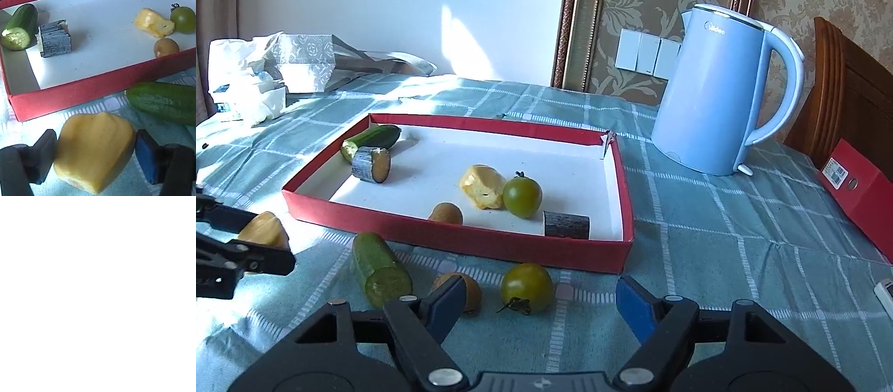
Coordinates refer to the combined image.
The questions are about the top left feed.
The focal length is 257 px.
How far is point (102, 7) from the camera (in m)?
0.359
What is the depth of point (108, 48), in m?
0.292
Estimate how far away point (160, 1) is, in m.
0.375
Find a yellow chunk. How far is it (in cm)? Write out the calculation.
Pixel: (94, 156)
Edges: (59, 137), (126, 163)
Size in the image = sqrt((126 - 59)^2 + (163 - 137)^2) = 72 px
Real size ≈ 4.0 cm
Distance = focal length * real size / size in the image = 257 * 4.0 / 72 = 14.3 cm
